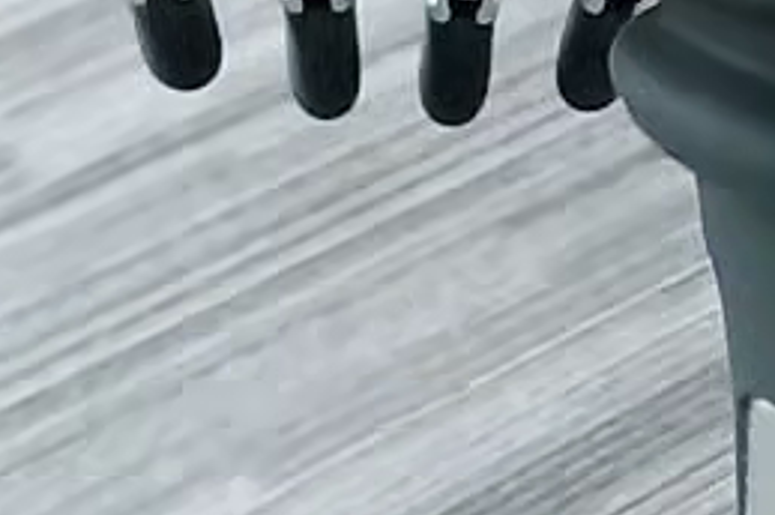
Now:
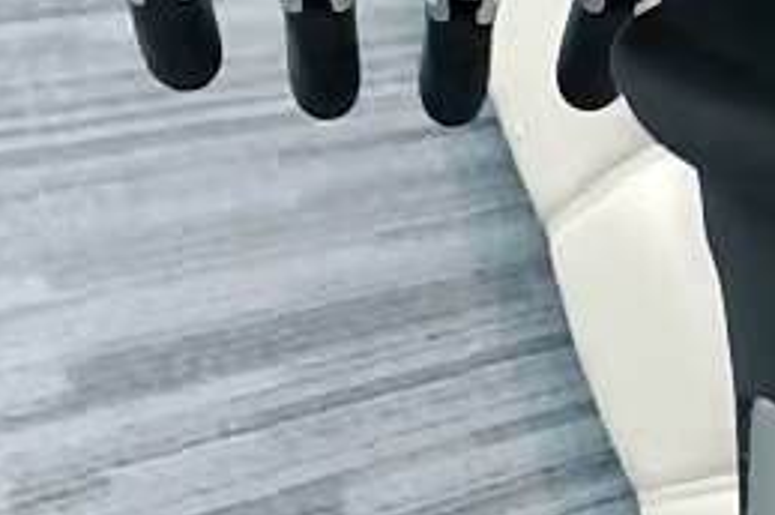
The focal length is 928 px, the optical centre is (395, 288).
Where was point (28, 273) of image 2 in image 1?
[229, 476]
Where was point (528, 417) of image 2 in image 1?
out of view
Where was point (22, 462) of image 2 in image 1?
out of view
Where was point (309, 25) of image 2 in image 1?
on the gripper
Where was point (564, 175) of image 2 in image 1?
out of view
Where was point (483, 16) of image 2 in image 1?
on the gripper
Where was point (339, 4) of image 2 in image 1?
on the gripper
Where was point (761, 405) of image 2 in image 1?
on the gripper
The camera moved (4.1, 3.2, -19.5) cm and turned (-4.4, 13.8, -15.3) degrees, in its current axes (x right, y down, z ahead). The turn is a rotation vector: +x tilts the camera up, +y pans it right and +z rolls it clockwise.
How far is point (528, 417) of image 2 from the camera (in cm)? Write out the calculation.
Same point in image 1: out of view, so can't triangulate
Depth by eye ≈ 67.3 cm
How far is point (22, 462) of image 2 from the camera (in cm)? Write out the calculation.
Same point in image 1: out of view, so can't triangulate
Depth by eye ≈ 57.6 cm
